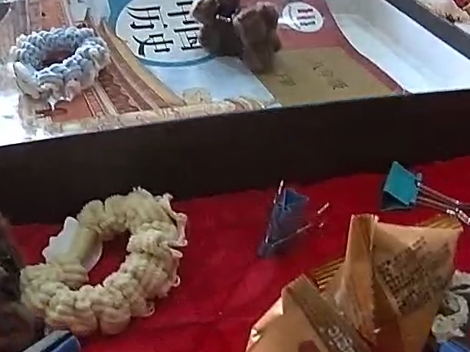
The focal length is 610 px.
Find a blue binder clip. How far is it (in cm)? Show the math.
Location: (286, 219)
Edge pixels: (280, 253), (302, 194)
Span in pixels = sqrt((302 - 280)^2 + (253 - 194)^2) = 63 px
Actual span ≈ 2.6 cm
Distance from the camera = focal length * actual span / span in pixels = 610 * 2.6 / 63 = 25.2 cm
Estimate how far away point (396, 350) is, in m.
0.193
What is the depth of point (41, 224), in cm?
24.5
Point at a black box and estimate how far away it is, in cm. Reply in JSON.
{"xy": [208, 166], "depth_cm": 25.9}
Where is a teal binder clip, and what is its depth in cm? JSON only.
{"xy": [404, 186], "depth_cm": 27.6}
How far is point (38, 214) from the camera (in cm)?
24.3
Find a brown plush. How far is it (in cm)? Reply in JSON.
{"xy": [237, 23], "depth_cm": 33.7}
